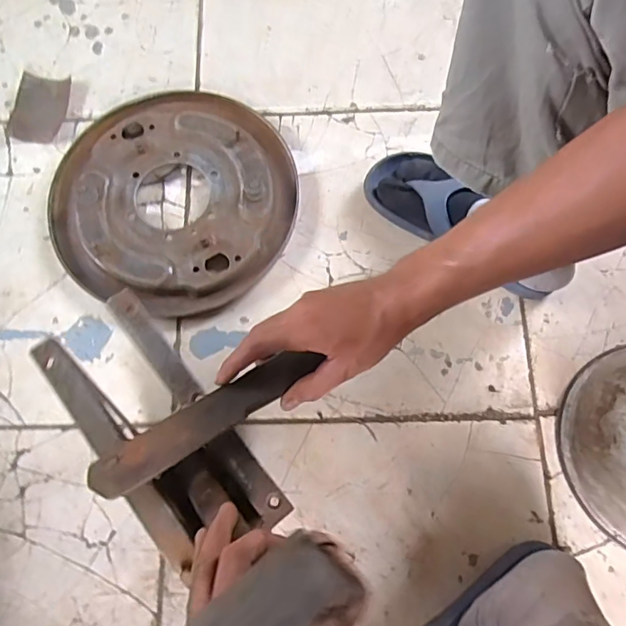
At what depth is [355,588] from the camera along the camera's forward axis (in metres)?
0.219

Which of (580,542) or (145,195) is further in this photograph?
(145,195)

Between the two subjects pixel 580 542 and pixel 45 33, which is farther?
pixel 45 33

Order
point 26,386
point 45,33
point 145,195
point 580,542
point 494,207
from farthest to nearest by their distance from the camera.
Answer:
1. point 45,33
2. point 145,195
3. point 26,386
4. point 580,542
5. point 494,207

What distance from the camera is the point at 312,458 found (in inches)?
21.56

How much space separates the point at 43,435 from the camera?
1.841ft

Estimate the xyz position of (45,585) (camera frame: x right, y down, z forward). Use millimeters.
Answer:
(-275, 280, 523)

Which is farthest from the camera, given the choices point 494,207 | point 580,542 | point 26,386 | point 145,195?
point 145,195

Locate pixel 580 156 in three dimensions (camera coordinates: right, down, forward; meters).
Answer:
(0.148, -0.086, 0.281)

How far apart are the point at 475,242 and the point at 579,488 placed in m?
0.351

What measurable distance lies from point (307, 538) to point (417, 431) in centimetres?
32.8

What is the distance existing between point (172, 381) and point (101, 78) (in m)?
0.478

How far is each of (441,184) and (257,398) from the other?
334 mm

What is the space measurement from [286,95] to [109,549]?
58.5 cm

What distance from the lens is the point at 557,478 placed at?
53.9cm

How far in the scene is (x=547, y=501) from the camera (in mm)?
532

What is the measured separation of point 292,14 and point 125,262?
0.428 meters

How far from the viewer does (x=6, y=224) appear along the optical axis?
0.631 m

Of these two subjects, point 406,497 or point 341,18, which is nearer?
point 406,497

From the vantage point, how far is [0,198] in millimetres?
641

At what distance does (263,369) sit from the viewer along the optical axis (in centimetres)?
38.7

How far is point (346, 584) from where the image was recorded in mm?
219

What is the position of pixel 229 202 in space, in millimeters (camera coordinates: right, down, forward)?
(-101, -134, 617)
